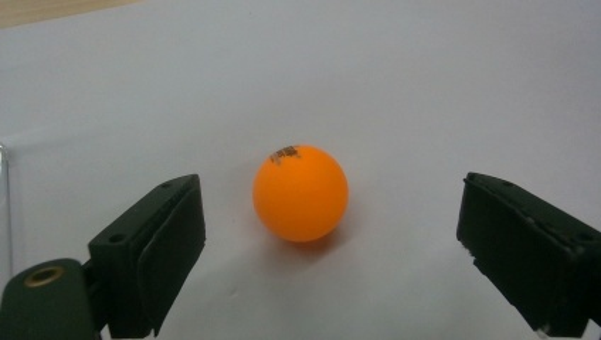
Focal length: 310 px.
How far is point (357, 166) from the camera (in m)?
0.17
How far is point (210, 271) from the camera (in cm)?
13.0
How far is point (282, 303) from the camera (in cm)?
12.5
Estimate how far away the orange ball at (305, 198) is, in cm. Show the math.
True size ≈ 3.8 cm
Edge pixels: (266, 159), (334, 227)
Size in the image = √((334 - 266)² + (227 - 159)²) = 96 px
Distance = focal length × true size / size in the image = 310 × 3.8 / 96 = 12.3 cm
